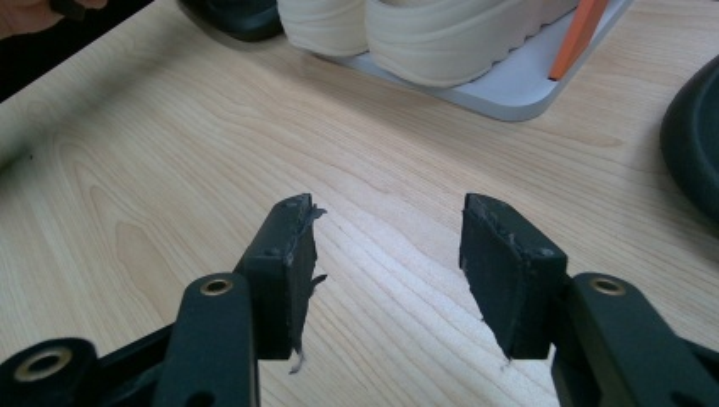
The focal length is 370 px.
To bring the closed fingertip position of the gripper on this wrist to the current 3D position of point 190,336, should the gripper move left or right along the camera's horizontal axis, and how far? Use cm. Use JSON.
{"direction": "left", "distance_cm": 3.5}

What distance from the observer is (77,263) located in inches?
9.82

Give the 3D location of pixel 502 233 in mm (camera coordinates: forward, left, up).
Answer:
(81, -32, -7)

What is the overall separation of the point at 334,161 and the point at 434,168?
0.214 feet

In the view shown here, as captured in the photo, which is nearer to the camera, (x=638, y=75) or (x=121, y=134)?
(x=638, y=75)

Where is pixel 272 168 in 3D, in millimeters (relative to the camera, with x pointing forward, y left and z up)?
(253, 59, 23)

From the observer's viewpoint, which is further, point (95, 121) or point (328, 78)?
point (95, 121)

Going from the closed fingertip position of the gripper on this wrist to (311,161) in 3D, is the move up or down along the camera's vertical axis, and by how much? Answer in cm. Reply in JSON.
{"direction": "up", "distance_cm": 3.4}

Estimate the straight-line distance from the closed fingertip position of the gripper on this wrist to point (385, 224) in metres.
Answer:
0.094

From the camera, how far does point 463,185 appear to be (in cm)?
20.7

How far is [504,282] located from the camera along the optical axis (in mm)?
79

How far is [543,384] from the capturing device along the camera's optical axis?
146mm

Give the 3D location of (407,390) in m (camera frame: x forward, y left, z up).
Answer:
(0.157, -0.021, -0.080)

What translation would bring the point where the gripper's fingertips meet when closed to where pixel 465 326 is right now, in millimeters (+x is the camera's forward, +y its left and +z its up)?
(54, -39, -49)

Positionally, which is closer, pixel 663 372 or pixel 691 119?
pixel 663 372

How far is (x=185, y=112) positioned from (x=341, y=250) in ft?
0.685

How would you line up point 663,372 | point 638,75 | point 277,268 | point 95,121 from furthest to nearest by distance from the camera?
point 95,121
point 638,75
point 277,268
point 663,372

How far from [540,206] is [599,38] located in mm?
136

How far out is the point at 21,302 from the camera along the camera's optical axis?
0.797 feet

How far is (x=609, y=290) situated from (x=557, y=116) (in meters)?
0.179

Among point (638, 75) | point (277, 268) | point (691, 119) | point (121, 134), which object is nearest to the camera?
point (277, 268)

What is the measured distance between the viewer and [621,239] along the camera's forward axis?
16.9cm

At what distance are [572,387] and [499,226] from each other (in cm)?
3.3

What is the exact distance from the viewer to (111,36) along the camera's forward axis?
1.486ft

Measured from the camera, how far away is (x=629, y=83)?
21.7cm

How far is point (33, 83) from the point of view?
43.0 centimetres

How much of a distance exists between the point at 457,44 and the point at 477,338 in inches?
6.23
